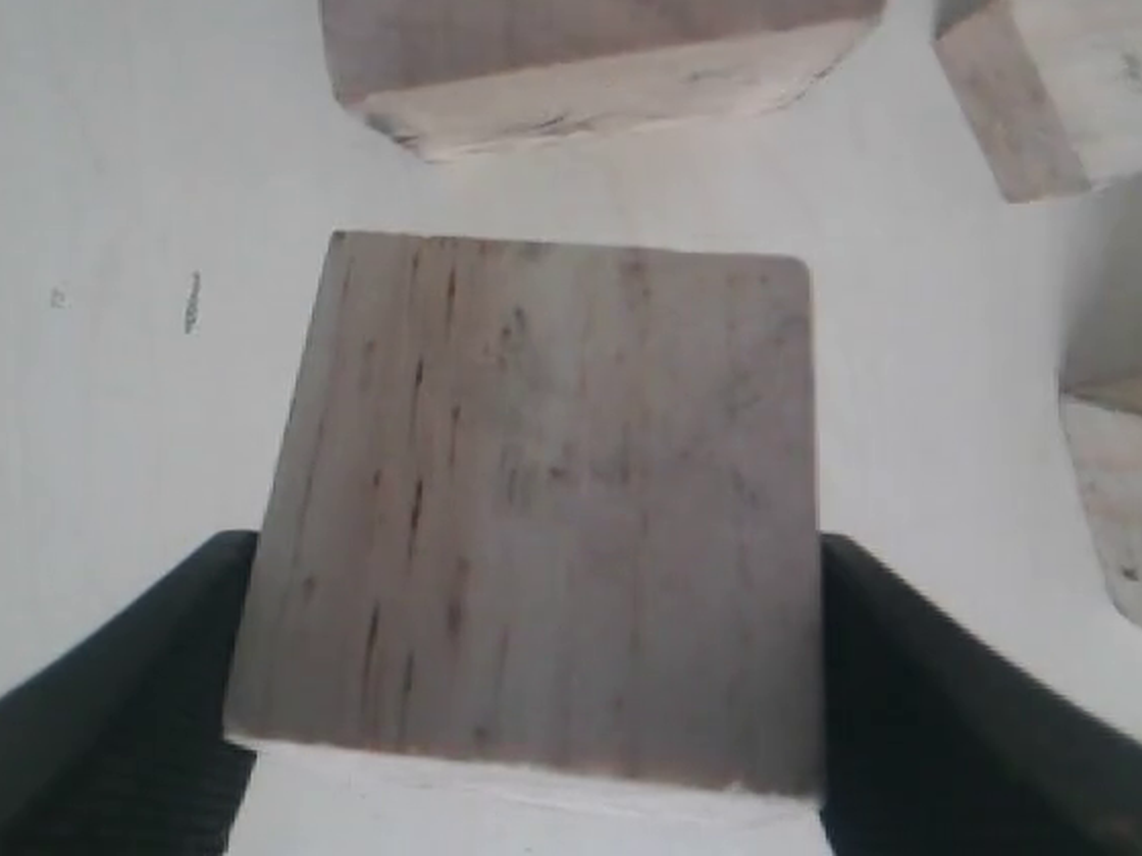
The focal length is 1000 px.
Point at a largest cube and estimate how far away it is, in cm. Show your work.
Position in the image: (588, 3)
Endpoints: (323, 19), (877, 19)
Size in the image = 877 - 323 = 554 px
Physical size ~ 7.7 cm
Distance = focal length * physical size / size in the image = 1000 * 7.7 / 554 = 13.9 cm
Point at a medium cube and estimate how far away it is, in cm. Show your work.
Position in the image: (537, 510)
Endpoints: (274, 483), (817, 529)
Size in the image = sqrt((817 - 274)**2 + (529 - 483)**2) = 545 px
Physical size ~ 5.3 cm
Distance = focal length * physical size / size in the image = 1000 * 5.3 / 545 = 9.7 cm
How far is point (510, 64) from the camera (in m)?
0.142
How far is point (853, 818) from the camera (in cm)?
9.4
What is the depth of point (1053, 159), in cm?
18.3
